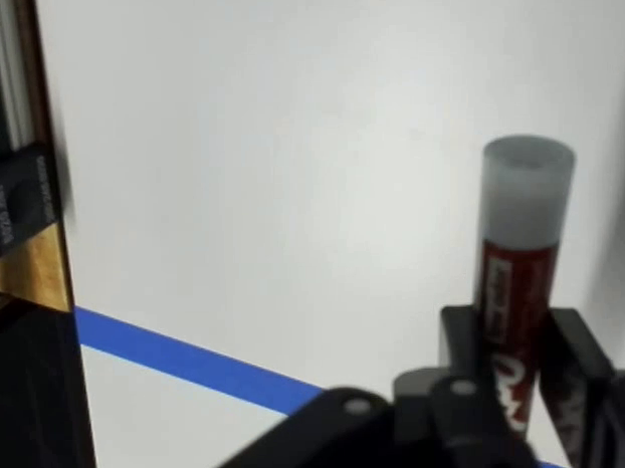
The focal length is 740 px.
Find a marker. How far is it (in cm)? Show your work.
Pixel: (521, 275)
Edges: (477, 278), (550, 288)
Apparent size = √((550 - 477)² + (288 - 278)²) = 74 px
Physical size ≈ 1.6 cm
Depth = focal length · physical size / apparent size = 740 · 1.6 / 74 = 16.0 cm
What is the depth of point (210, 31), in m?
0.256
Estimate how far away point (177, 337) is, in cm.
34.0
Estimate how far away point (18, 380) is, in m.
1.681
